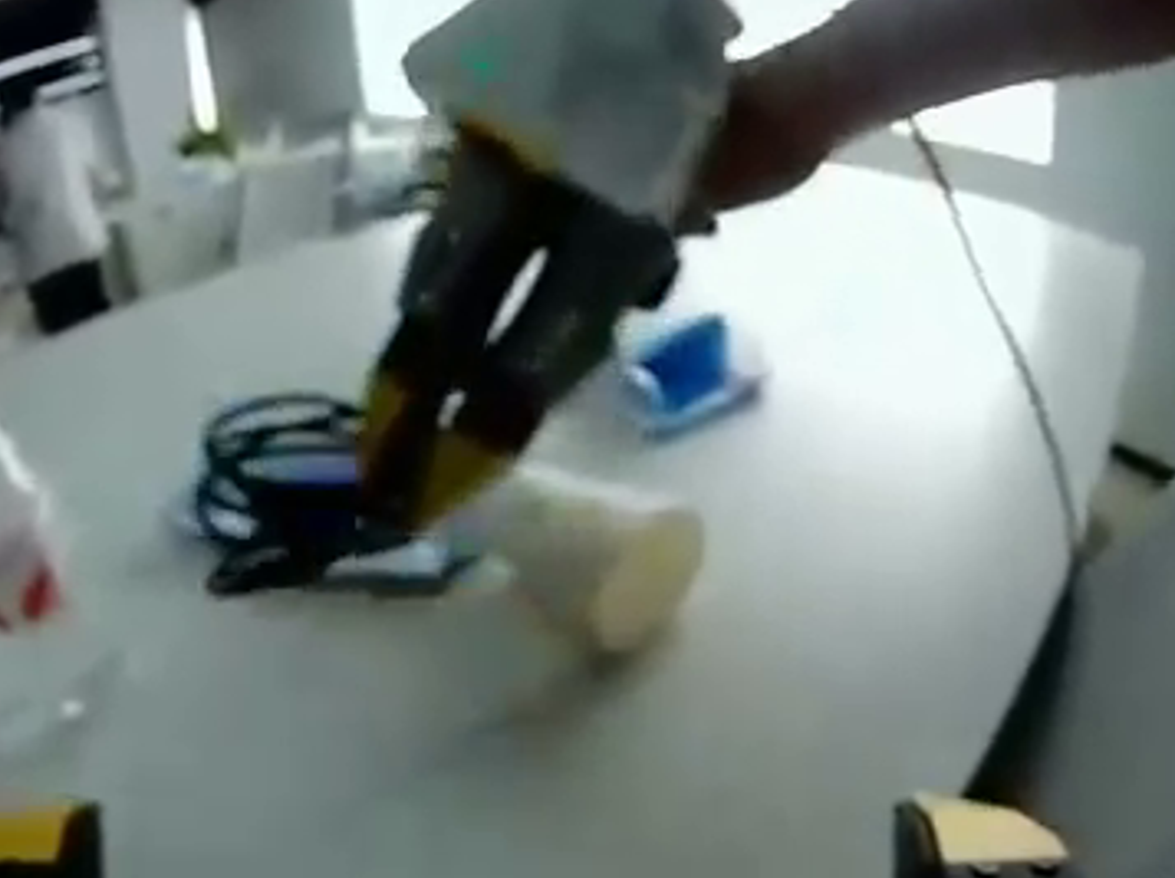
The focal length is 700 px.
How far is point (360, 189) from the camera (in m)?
2.758
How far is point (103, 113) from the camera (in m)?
4.240
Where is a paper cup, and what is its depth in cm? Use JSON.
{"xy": [603, 554], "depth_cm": 28.6}
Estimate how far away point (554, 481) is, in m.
0.328
